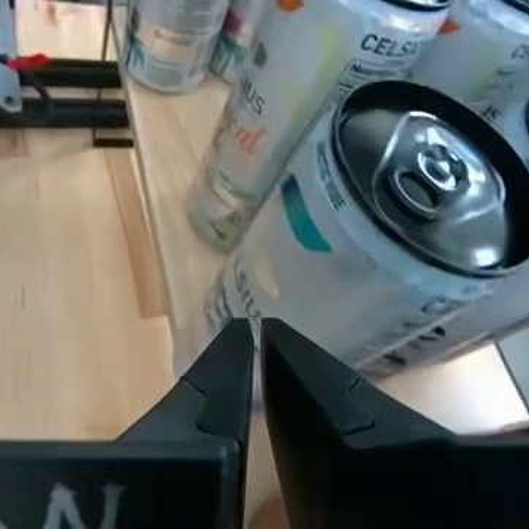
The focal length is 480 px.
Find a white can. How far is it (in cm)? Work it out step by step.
Pixel: (174, 27)
Endpoints: (125, 46), (213, 46)
Span in pixels = 213 - 125 = 88 px
Real span ≈ 5.4 cm
Distance = focal length * real span / span in pixels = 480 * 5.4 / 88 = 29.5 cm
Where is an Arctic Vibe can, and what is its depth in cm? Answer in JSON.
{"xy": [396, 225], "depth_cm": 10.1}
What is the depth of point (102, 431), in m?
0.34
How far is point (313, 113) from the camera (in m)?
0.18
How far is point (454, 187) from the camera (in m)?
0.11
